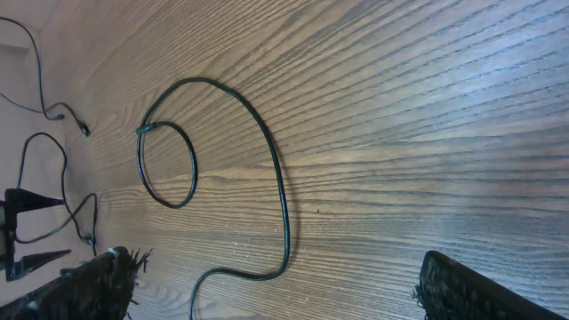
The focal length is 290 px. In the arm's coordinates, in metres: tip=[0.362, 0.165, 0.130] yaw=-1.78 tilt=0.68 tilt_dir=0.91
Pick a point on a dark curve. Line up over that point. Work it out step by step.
Dark curve: pixel (147, 127)
Spot straight below the gripper: (398, 184)
Offset right in the picture ≈ -0.337 m
Offset up in the picture ≈ 0.030 m
Picture right, in the arm's axes = (cos(yaw), sin(yaw)) = (cos(-1.78), sin(-1.78)) = (-0.208, -0.978)
Picture up, in the arm's axes = (-sin(yaw), cos(yaw)) = (0.978, -0.208)
Move = offset right × picture right + offset up × picture up = -0.337 × (-0.208, -0.978) + 0.030 × (0.978, -0.208) = (0.099, 0.323) m
New position = tip + move = (0.362, 0.165) + (0.099, 0.323) = (0.461, 0.488) m
Distance to move = √(0.099² + 0.323²) = 0.338 m
Already lined up (within 0.02 m)? 0.338 ≥ 0.02, so no
